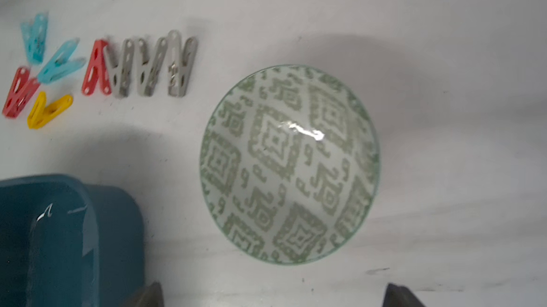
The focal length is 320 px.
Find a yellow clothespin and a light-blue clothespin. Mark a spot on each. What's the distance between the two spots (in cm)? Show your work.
Yellow clothespin: pixel (44, 113), depth ≈ 35.0 cm
Light-blue clothespin: pixel (35, 28), depth ≈ 38.1 cm
Offset in the image plane ≈ 10.2 cm
Depth offset = 38.1 - 35.0 = 3.1 cm
Straight-line distance = √(offset in the image plane² + depth offset²) = √(10.2² + 3.1²) = 10.7 cm
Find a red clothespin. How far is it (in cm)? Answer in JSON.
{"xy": [25, 85], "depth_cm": 36.2}
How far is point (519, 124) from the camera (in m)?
0.211
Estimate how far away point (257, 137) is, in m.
0.249
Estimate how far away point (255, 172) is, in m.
0.248
